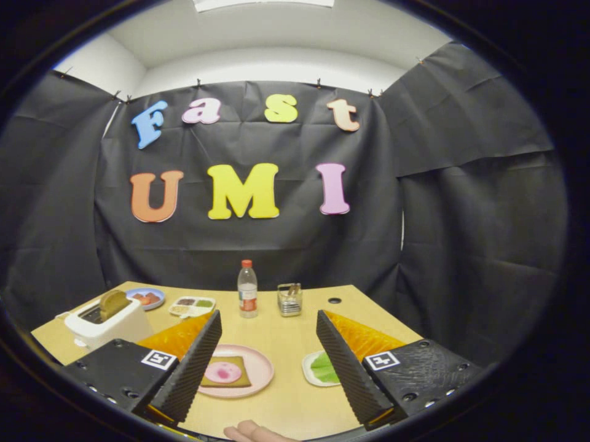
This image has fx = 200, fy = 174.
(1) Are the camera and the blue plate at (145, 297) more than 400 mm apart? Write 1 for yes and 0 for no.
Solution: 1
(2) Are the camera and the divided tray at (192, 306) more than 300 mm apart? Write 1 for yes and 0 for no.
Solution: 1
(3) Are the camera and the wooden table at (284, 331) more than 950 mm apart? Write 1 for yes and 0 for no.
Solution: 0
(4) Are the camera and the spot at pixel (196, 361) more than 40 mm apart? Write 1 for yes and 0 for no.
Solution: 1
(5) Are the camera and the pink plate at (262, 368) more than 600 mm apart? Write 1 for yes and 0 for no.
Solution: 0
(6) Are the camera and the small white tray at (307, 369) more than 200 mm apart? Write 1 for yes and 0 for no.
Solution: 1
